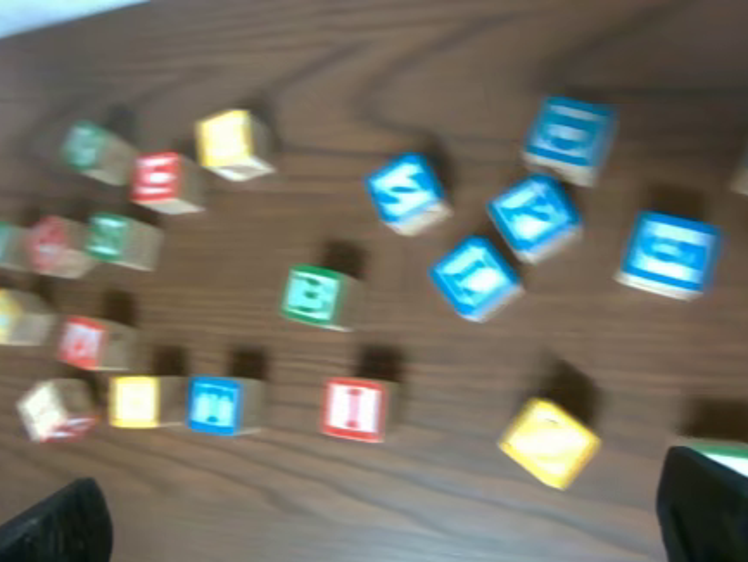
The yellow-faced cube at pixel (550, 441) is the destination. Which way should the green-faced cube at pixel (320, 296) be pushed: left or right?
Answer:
right
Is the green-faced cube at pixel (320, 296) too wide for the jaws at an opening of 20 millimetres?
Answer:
Yes.
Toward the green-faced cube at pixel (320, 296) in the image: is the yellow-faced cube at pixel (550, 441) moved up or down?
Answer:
up
